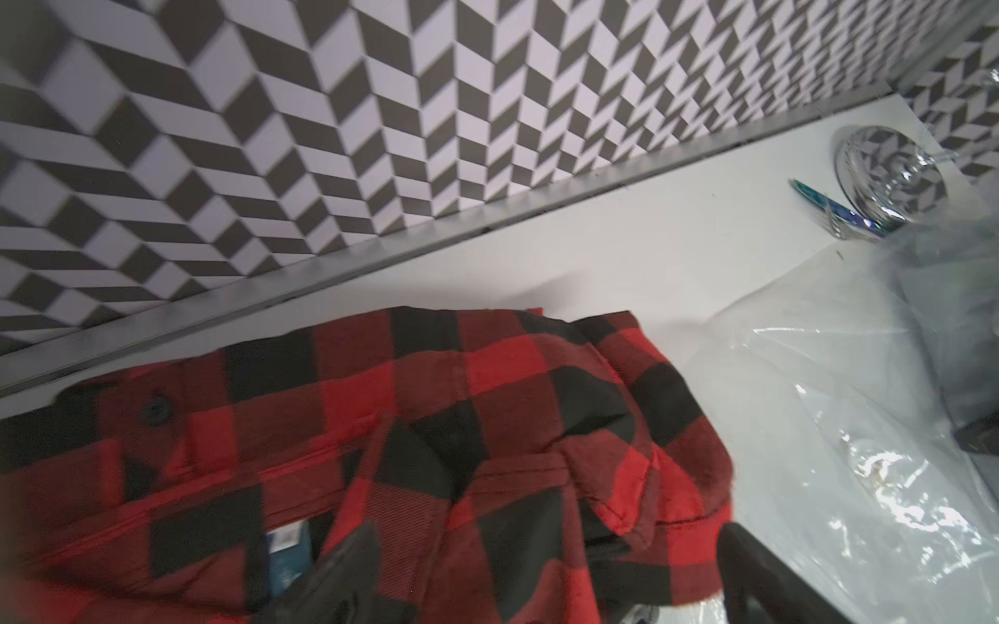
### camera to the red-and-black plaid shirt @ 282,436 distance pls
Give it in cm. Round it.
Roughly 17 centimetres.

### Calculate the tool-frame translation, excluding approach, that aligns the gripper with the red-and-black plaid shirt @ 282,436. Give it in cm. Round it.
Left by 11 centimetres / down by 4 centimetres.

